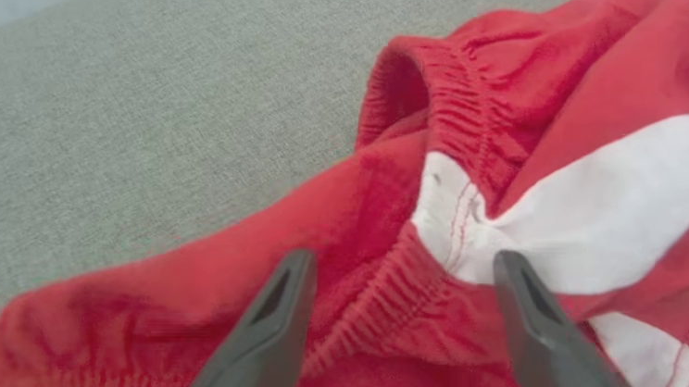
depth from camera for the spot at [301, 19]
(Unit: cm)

24.4 cm

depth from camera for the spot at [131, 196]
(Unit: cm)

17.8 cm

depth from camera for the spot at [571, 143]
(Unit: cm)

10.9 cm

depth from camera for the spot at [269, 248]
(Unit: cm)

11.7 cm

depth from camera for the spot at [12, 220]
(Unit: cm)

17.6 cm

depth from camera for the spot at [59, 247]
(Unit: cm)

16.6 cm

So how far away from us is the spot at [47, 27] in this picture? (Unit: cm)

26.2 cm

